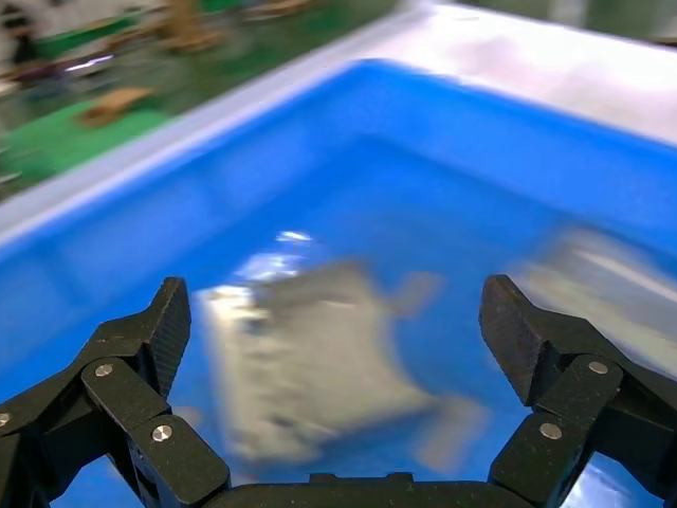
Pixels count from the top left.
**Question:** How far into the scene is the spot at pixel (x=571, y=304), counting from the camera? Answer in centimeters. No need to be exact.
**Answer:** 31

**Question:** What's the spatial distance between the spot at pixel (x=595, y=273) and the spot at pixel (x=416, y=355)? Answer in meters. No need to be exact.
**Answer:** 0.15

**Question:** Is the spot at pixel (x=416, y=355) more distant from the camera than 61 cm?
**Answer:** no

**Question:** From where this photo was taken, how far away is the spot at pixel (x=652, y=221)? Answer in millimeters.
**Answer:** 343

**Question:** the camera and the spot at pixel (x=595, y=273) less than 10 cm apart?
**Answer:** no

